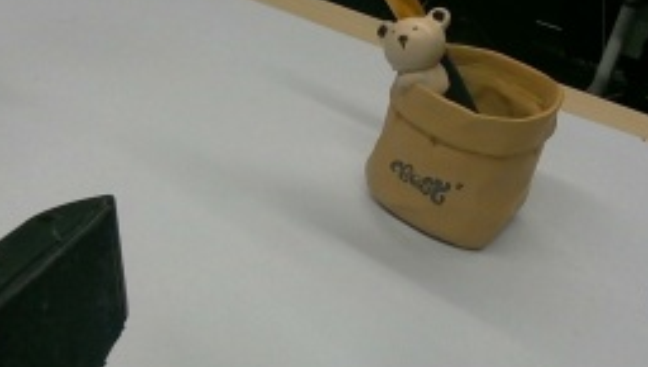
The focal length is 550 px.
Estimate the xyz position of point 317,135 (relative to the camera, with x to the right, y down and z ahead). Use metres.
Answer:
(-0.004, -0.030, 0.350)

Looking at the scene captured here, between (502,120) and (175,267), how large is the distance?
158 millimetres

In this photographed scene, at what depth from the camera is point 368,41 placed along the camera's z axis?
0.52 m

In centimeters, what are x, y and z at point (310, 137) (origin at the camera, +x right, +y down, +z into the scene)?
(-0.8, -2.9, 34.7)

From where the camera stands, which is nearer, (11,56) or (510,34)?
(11,56)

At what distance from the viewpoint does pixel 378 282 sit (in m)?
0.25

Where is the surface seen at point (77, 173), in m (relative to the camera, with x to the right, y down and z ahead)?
(-0.135, -0.006, 0.305)

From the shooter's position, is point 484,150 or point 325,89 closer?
point 484,150

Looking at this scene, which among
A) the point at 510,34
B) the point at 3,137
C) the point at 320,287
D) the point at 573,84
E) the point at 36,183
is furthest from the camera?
the point at 510,34

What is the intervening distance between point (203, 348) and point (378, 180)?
0.12 metres

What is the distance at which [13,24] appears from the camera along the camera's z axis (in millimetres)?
458

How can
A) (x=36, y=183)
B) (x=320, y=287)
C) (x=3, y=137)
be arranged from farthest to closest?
(x=3, y=137), (x=36, y=183), (x=320, y=287)

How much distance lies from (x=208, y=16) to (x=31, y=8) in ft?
0.50

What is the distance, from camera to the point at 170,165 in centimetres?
31.6

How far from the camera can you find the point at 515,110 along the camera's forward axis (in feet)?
0.91

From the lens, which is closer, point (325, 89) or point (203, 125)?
point (203, 125)

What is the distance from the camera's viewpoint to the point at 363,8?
1714 millimetres

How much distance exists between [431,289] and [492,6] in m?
1.93

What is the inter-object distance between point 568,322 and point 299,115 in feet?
0.69

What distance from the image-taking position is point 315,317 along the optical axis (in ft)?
0.77

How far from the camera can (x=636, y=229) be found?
293 mm

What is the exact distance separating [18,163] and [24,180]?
18 millimetres

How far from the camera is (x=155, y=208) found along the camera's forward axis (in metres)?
0.28
